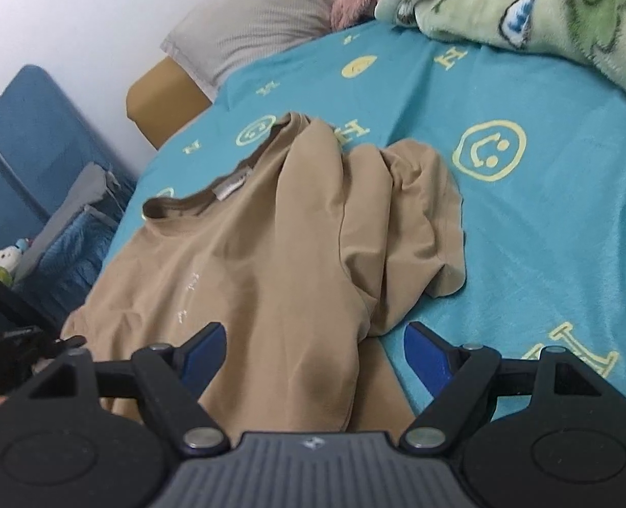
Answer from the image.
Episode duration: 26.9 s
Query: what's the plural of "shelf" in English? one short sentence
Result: The plural of "shelf" is "shelves".
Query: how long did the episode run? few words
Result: 26.9 seconds
Query: Looking at this photo, is the tan headboard at [162, 101] farther from the camera than the grey pillow at [269, 15]? True or false?
Result: true
Query: If you measured from the camera, would pixel [47, 254] or pixel [259, 226] be closer?
Result: pixel [259, 226]
Query: How much distance separates the camera from pixel [608, 26]? Roughly is fine.
Result: about 189 mm
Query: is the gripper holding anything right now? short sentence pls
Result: No, its jaws are open and nothing is gripped between them.
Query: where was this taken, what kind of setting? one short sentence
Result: It looks like a bedroom, with the camera looking over a bed.
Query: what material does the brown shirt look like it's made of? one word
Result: Fabric
Query: Where along the depth axis is the turquoise bedsheet at [565, 208], counting from the camera? Roughly is fine.
Result: about 216 mm
